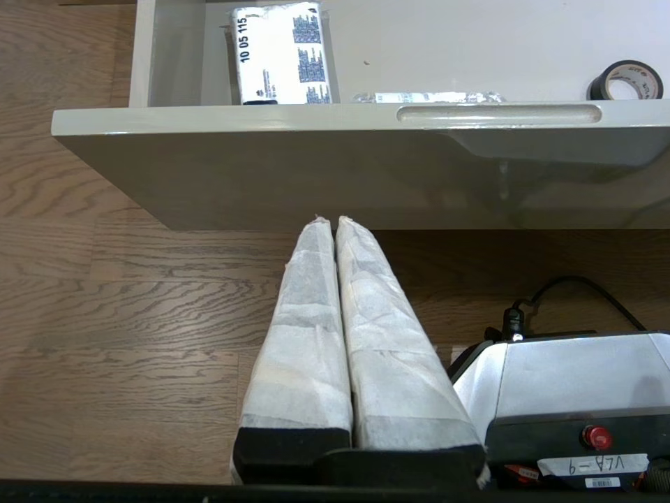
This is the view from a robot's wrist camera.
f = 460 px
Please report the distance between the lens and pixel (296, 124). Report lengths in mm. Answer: I'd estimate 276 millimeters.
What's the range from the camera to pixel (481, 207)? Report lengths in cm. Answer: It's 40.9 centimeters away.
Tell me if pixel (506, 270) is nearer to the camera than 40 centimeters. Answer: No.
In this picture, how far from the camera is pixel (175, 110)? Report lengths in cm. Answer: Depth: 27.5 centimeters.
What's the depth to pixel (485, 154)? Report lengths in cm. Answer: Close to 31.3 centimeters.
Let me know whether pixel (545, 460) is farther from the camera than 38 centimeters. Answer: Yes.
